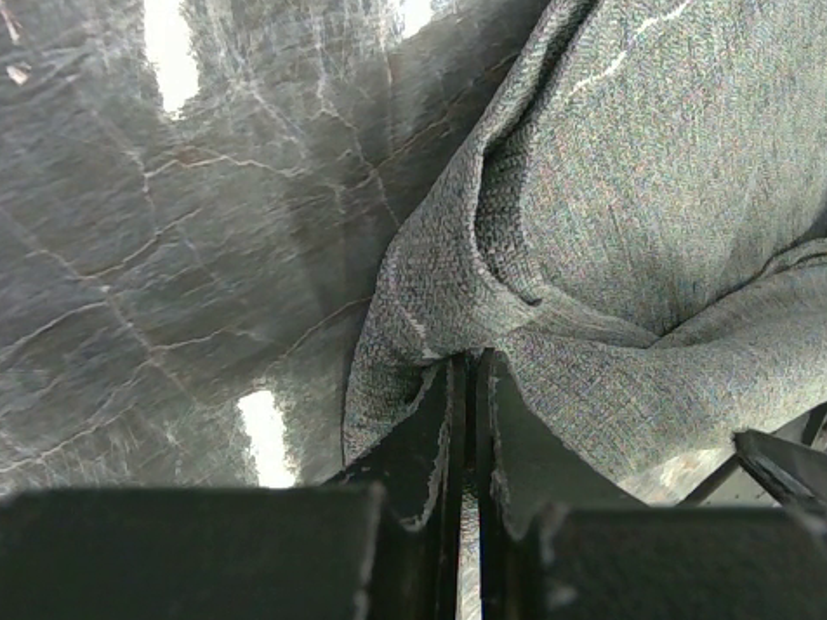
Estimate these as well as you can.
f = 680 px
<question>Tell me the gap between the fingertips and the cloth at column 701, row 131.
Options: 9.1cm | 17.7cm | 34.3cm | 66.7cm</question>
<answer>9.1cm</answer>
